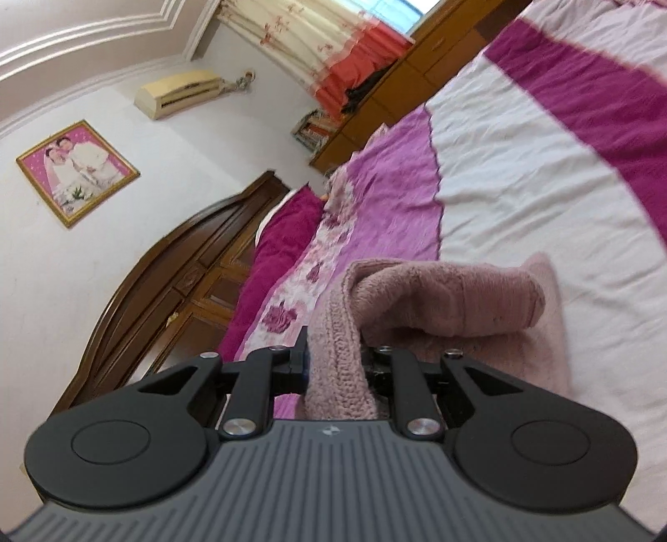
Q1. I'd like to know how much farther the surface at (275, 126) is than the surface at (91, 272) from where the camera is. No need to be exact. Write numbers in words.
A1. one hundred fifty-four centimetres

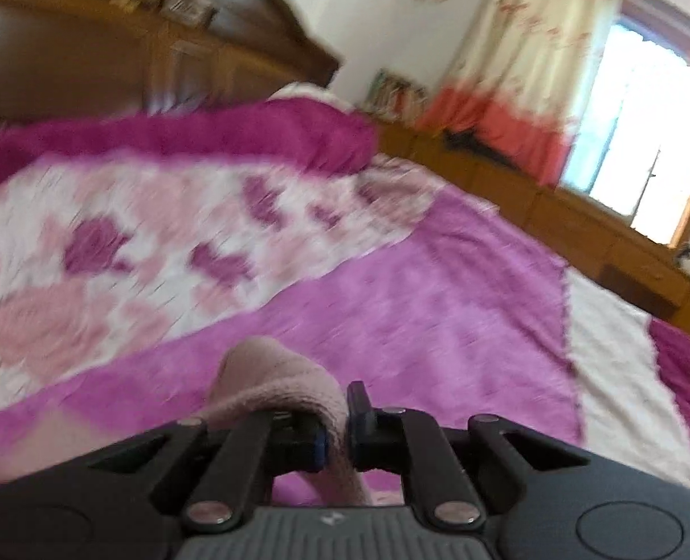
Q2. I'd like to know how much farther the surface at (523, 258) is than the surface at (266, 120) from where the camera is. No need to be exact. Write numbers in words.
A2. twenty-three centimetres

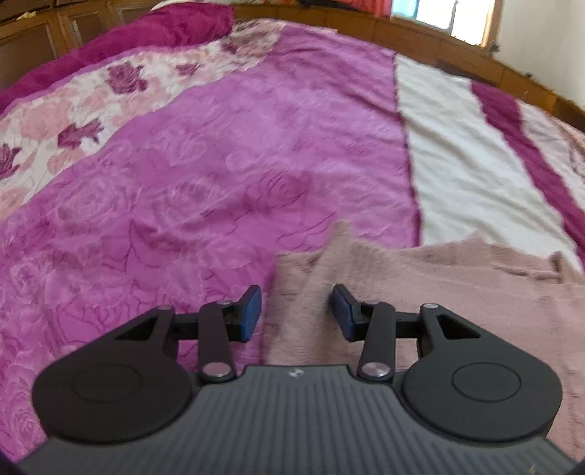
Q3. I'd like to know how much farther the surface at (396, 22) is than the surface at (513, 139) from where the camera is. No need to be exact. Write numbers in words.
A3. one hundred eleven centimetres

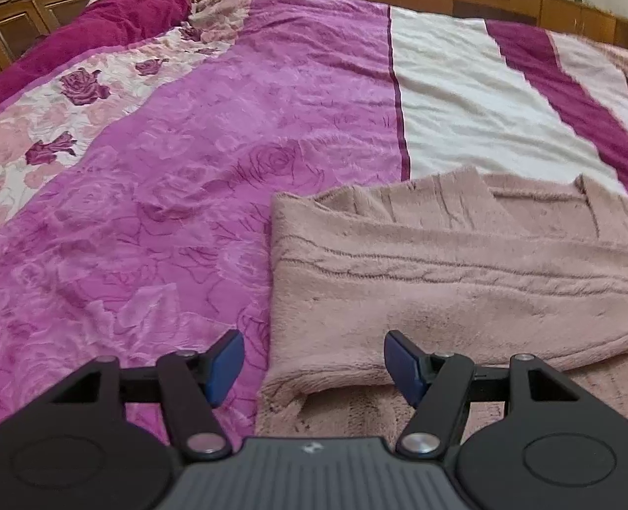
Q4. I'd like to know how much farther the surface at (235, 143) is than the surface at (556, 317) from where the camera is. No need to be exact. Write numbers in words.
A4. nineteen centimetres

